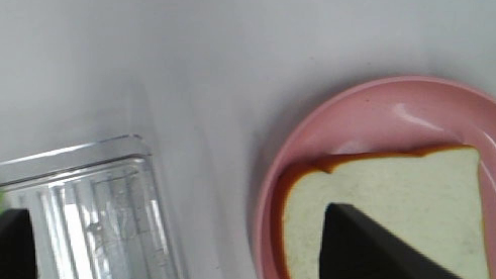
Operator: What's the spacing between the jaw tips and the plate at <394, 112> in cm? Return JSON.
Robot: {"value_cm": 25.8}
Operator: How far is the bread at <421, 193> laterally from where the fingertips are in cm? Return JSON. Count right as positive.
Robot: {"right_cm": 15.3}
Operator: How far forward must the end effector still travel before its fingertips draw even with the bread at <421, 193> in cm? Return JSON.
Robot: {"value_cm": 16.6}
